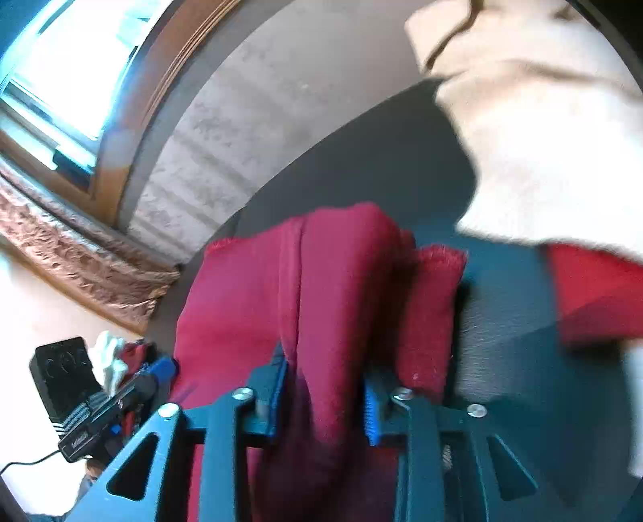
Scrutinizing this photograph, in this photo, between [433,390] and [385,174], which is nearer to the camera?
[433,390]

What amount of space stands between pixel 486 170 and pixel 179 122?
0.556 m

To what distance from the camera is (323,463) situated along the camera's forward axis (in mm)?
75

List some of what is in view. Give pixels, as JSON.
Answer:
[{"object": "beige garment", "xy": [542, 133]}]

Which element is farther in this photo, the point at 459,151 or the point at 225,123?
the point at 225,123

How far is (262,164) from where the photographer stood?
1.603ft

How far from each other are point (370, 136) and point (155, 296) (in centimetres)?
91.1

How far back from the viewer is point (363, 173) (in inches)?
9.39

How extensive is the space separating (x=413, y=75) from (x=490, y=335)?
16.98 inches

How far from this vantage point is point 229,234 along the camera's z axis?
0.496m

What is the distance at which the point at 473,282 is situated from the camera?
0.367 feet

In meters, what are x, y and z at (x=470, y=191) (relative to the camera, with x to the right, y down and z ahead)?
(0.098, -0.058, 0.135)

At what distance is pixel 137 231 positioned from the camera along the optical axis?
65.2 cm

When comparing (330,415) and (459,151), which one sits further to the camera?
(459,151)

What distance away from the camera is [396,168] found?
0.672 feet

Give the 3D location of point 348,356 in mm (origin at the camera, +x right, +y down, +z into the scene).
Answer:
(9, 28, 86)

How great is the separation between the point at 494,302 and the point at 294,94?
0.451 metres

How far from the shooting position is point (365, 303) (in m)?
0.092
